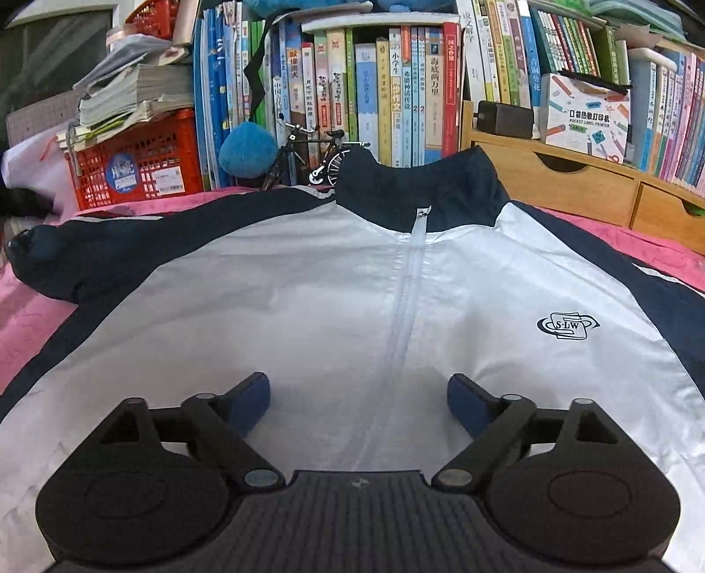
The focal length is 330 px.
Q: i need the depth for the jacket at column 309, row 300
Tell me briefly.
A: Approximately 19.4 cm.
Q: what is distance of the red crate at column 137, row 172 to the camera
Tell me briefly.
A: The camera is 42.5 cm from the red crate at column 137, row 172.
Q: What is the depth value of the small crest at column 567, row 327? Tell me briefly.
A: About 17.0 cm.
Q: Between the spot at column 444, row 333 and the blue fuzzy ball at column 248, row 150, which is at greater depth? Tell me briefly.
A: The blue fuzzy ball at column 248, row 150 is further away.
Q: Of the two, the spot at column 481, row 330 and the small model bicycle at column 318, row 176, which is closest to the camera? Tell me briefly.
A: The spot at column 481, row 330 is closer.
